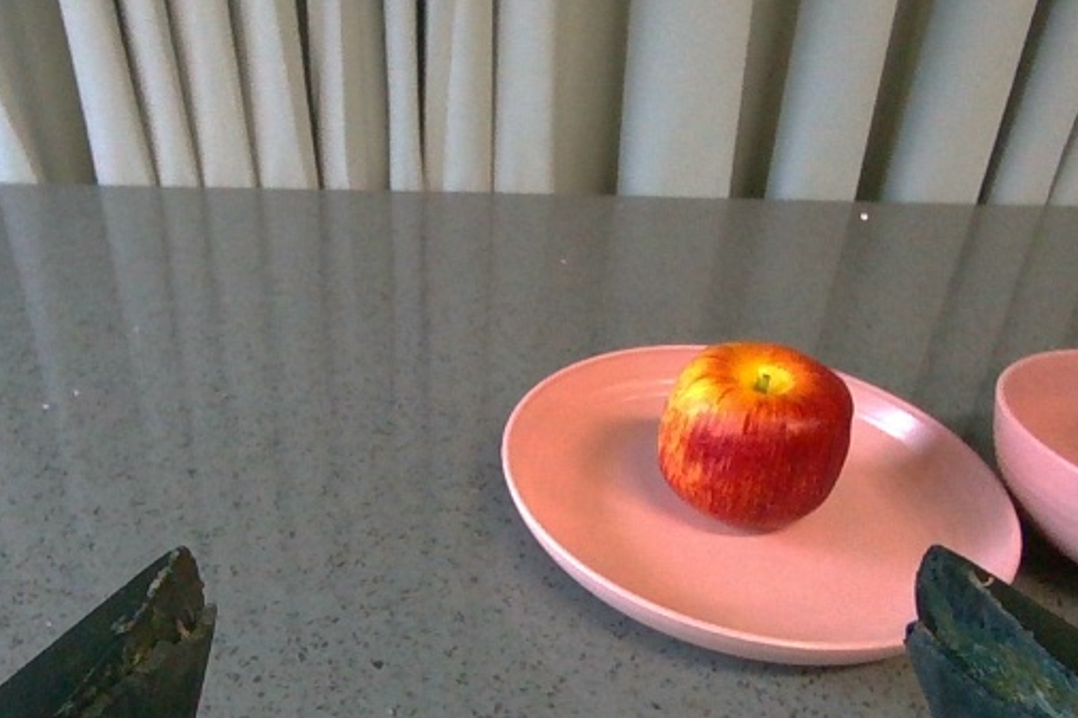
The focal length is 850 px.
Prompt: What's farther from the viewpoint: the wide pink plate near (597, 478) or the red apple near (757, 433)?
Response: wide pink plate

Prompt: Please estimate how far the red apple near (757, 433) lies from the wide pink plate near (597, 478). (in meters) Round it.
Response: 0.08

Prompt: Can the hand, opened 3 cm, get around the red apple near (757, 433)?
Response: nope

